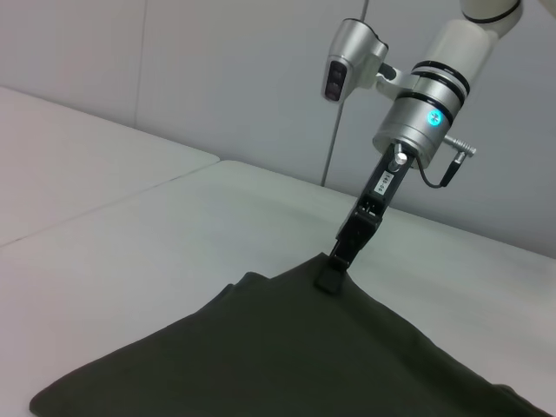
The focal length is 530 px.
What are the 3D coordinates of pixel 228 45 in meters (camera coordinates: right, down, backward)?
(-0.070, -0.272, -0.869)

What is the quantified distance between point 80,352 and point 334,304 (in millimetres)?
235

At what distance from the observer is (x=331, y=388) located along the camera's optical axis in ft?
1.327

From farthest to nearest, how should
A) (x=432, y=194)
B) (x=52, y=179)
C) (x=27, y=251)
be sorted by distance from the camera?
(x=432, y=194)
(x=52, y=179)
(x=27, y=251)

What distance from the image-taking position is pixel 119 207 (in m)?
0.646

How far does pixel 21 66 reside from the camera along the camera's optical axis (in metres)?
1.020

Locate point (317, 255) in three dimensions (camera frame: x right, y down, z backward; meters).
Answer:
(0.051, 0.050, -0.594)

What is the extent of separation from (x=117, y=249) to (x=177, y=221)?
0.106m

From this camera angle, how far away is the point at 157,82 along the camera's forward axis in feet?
3.070

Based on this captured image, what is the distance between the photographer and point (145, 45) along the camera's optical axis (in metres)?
0.921

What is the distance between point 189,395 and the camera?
0.370 metres

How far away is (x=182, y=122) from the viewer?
37.20 inches

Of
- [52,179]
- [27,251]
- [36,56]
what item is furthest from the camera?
[36,56]

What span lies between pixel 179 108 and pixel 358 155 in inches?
12.95

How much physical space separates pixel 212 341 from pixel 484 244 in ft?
1.648

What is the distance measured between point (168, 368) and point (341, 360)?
0.143 m

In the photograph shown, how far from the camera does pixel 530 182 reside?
0.774 metres

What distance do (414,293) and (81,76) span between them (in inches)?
28.75

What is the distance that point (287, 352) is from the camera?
1.429 ft

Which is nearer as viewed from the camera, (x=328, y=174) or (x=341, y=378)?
(x=341, y=378)

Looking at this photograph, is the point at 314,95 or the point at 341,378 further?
the point at 314,95

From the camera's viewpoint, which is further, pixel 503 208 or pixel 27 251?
pixel 503 208

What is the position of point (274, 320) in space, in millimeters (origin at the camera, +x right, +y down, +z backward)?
(3, 97, -473)
